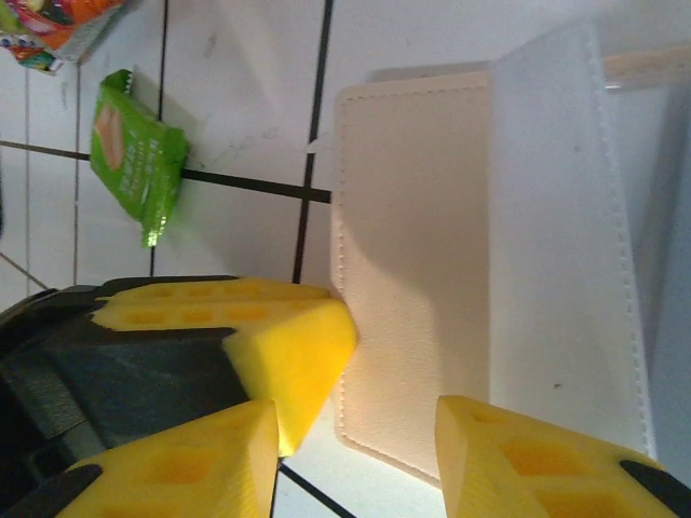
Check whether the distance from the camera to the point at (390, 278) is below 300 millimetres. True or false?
True.
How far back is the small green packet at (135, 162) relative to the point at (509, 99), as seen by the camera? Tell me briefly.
Roughly 90 millimetres.
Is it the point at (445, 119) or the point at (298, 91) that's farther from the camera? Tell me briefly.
That would be the point at (298, 91).
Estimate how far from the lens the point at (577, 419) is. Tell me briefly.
Around 84 millimetres.
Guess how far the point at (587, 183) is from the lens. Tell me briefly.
I'd say 83 millimetres.
